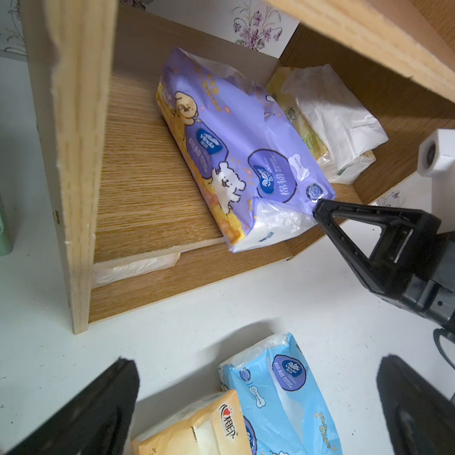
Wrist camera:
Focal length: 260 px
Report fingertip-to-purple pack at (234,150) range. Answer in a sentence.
Measured from the fingertips, the purple pack at (234,150) is 13.5 cm away.
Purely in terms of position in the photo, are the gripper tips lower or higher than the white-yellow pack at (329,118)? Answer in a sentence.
In the photo, the gripper tips appear lower than the white-yellow pack at (329,118).
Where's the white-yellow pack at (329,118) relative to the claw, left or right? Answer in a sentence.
With the gripper as reference, the white-yellow pack at (329,118) sits to the right.
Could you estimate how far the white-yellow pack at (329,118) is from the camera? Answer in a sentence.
The distance between the lens and the white-yellow pack at (329,118) is 25.0 cm.
